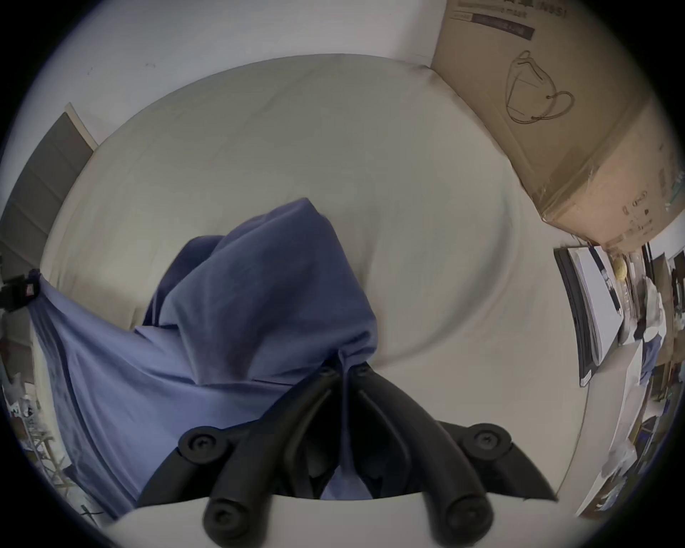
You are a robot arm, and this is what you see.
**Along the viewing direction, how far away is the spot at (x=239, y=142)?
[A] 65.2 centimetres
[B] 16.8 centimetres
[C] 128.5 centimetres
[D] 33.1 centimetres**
B

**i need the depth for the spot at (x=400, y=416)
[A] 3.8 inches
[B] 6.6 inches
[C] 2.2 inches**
C

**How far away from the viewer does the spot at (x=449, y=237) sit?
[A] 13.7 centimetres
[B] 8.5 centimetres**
A

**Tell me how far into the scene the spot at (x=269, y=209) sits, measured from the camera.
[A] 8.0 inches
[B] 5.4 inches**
B

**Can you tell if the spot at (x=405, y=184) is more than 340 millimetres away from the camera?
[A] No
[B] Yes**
A

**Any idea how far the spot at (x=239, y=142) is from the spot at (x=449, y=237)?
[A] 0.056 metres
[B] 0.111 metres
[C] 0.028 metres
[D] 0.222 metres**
D

